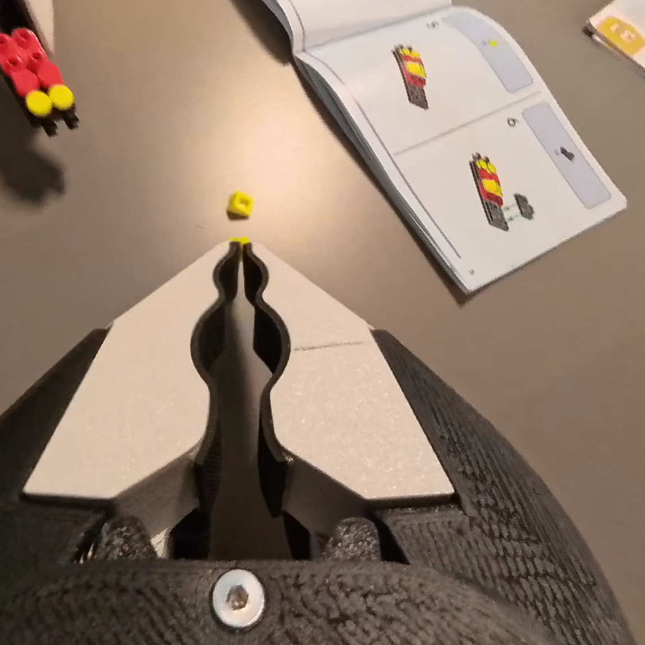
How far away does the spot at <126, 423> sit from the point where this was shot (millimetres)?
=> 72 mm.
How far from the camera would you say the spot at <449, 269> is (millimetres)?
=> 190 mm.
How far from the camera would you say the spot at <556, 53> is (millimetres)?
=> 260 mm.
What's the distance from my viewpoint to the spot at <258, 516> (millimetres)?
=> 145 mm.
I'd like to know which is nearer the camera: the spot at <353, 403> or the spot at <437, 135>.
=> The spot at <353, 403>.
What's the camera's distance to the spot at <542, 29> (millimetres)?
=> 264 mm.
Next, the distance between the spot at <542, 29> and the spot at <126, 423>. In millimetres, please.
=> 304 mm.
